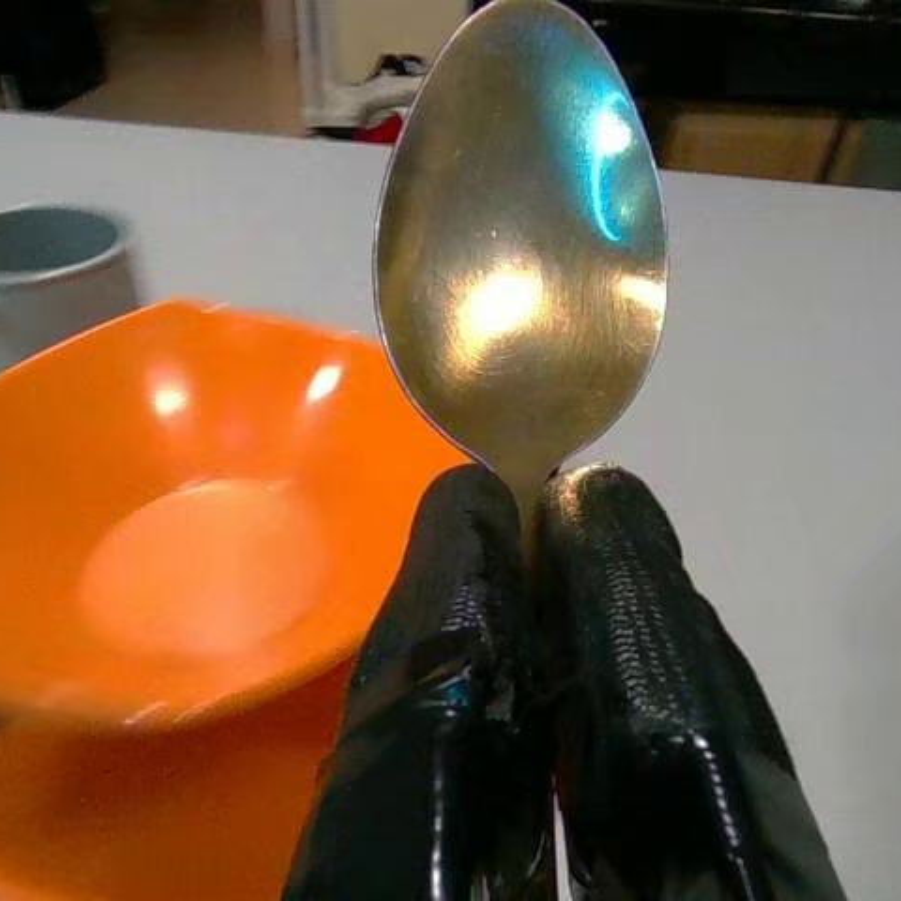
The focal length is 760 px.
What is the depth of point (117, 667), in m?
0.225
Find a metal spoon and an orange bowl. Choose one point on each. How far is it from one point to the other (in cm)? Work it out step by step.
Metal spoon: at (524, 261), depth ≈ 11.5 cm
Orange bowl: at (154, 526), depth ≈ 27.6 cm
Offset across the image ≈ 13.7 cm
Depth offset = 27.6 − 11.5 = 16.1 cm
Straight-line distance = √(offset across the image² + depth offset²) = √(13.7² + 16.1²) = 21.1 cm
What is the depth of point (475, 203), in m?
0.115
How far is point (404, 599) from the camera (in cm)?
7.0
